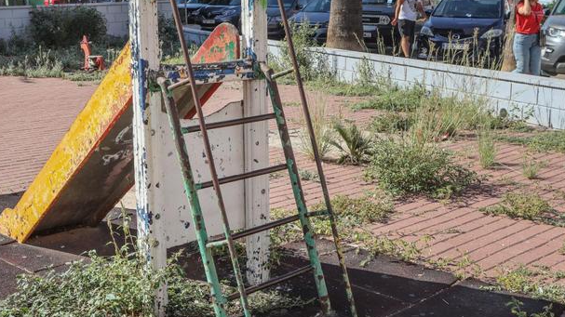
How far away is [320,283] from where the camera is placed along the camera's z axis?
14.3 ft

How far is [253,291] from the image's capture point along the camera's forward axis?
4049 millimetres

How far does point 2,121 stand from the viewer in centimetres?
1071

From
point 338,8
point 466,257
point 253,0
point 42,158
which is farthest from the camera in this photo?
point 338,8

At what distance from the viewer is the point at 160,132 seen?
425 centimetres

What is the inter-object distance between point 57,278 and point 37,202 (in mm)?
829

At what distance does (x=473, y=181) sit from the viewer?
24.4ft

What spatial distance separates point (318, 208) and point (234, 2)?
78.3ft

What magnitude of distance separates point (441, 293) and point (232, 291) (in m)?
1.33

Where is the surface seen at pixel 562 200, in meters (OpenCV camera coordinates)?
(2.54, 0.38, 6.87)

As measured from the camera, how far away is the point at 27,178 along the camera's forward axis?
25.0ft

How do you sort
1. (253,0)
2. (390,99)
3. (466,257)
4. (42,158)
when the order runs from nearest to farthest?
1. (253,0)
2. (466,257)
3. (42,158)
4. (390,99)

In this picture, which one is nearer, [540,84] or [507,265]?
[507,265]

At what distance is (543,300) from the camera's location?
184 inches

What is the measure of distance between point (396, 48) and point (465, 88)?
9502mm

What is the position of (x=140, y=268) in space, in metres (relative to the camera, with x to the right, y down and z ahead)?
(-0.84, 0.64, 4.38)

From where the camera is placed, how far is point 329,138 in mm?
8199

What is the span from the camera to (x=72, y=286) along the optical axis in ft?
14.7

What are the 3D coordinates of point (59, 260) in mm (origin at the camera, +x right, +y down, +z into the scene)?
(-1564, 717, 5207)

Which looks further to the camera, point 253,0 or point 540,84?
point 540,84

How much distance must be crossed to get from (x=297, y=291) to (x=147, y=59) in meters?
1.77

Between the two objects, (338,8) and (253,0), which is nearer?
(253,0)

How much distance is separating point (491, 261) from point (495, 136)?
13.9 ft
